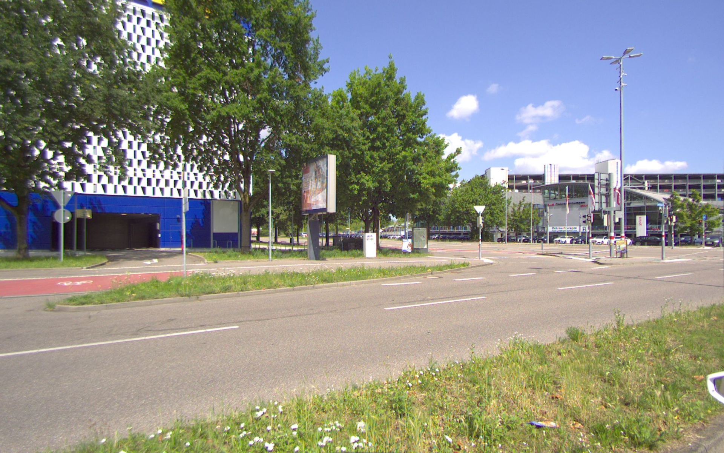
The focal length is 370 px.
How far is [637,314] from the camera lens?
6653mm

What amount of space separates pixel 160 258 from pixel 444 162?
23263 millimetres

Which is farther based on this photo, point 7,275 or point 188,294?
point 7,275

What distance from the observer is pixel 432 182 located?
3088 centimetres

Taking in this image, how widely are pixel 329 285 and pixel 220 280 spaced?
308 centimetres

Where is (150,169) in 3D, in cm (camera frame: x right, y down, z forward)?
(-1933, -514, 3350)

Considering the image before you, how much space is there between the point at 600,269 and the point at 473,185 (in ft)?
190

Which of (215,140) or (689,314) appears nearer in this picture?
(689,314)

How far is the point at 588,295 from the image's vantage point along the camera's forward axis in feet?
29.1

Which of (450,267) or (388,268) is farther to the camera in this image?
(450,267)

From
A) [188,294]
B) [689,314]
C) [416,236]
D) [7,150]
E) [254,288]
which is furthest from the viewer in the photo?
[416,236]

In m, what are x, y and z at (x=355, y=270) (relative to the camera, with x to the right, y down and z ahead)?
(-0.32, 1.38, 13.13)

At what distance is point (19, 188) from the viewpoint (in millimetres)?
19044

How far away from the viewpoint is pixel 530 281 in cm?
1206

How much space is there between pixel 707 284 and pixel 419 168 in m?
20.1

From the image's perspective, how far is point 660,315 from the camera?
5.98 m

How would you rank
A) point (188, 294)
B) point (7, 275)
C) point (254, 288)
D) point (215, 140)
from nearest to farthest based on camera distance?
point (188, 294), point (254, 288), point (7, 275), point (215, 140)

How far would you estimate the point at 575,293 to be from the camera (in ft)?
30.3

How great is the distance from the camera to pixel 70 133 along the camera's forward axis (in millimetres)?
19331

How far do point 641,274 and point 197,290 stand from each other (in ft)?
49.2

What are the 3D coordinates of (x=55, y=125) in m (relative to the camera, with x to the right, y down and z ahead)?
(-13.99, -4.48, 16.77)

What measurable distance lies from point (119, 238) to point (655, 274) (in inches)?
1754

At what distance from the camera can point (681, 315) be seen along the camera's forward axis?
19.3 ft
